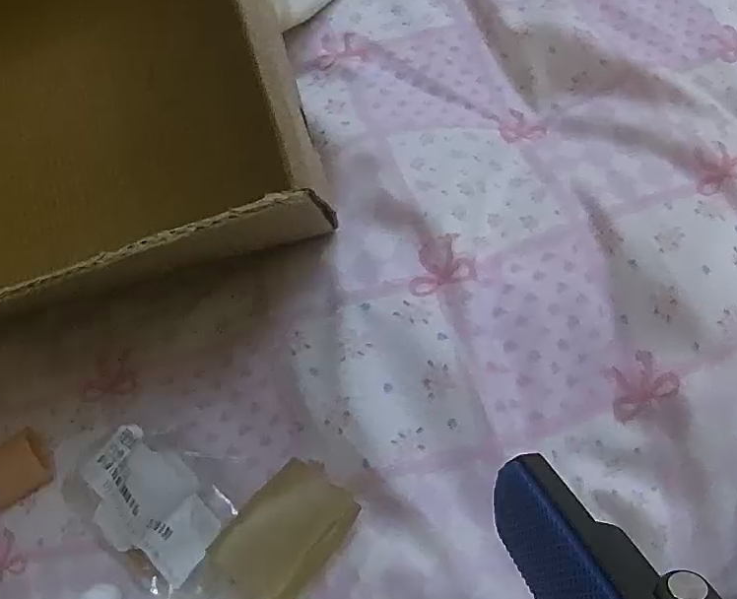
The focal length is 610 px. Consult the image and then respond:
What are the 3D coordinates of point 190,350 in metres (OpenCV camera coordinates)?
(-0.065, 0.019, 0.217)

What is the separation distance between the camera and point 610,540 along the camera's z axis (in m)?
0.08

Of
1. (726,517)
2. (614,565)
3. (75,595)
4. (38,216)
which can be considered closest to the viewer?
(614,565)

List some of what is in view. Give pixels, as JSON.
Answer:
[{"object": "crumpled clear wrapper", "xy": [155, 493]}]

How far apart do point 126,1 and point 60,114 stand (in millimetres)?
61

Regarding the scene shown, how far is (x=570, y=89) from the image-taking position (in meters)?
0.25

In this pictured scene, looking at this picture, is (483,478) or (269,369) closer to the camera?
(483,478)

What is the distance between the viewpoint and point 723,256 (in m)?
0.19

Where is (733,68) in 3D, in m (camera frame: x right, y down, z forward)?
(0.173, -0.101, 0.228)

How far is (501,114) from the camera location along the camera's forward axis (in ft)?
0.83

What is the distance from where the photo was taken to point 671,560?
0.549 feet

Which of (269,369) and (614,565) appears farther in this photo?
(269,369)

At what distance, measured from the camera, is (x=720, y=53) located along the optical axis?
0.23 m

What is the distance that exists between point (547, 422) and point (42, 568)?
0.625 ft

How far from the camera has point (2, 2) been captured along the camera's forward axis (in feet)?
0.79

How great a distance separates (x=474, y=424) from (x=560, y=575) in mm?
99

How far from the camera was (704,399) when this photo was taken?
17.6 centimetres

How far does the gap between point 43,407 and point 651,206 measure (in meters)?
0.25
